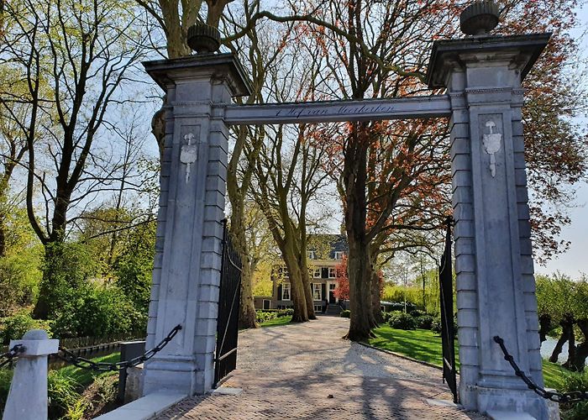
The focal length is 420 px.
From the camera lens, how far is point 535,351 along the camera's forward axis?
573cm

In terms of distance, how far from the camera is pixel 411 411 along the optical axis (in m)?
6.03

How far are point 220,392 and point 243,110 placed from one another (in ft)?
15.2

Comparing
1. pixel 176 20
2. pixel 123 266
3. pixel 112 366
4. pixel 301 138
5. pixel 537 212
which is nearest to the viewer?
pixel 112 366

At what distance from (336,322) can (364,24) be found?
1979 centimetres

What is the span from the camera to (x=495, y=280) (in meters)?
5.94

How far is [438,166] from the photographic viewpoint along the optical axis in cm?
1474

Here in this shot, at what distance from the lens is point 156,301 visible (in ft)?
22.1

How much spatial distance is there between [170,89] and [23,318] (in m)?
10.1

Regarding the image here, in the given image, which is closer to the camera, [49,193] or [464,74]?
[464,74]

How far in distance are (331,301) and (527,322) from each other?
50961 mm

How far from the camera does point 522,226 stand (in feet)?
20.0

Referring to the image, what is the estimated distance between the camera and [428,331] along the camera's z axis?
2409 cm

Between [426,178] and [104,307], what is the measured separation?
12680 millimetres

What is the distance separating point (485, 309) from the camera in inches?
232

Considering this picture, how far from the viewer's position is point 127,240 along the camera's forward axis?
18938 millimetres

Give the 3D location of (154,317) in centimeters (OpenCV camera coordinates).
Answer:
(-222, 173, 671)

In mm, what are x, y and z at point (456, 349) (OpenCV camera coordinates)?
(5366, 4590, 13867)

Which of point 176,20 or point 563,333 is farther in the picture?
point 563,333

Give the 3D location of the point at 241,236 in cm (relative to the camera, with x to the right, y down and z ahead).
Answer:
(-246, 124, 1967)

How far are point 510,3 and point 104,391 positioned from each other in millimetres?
15088

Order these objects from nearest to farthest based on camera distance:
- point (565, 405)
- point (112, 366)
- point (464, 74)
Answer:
point (112, 366) < point (464, 74) < point (565, 405)

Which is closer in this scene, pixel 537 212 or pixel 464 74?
pixel 464 74
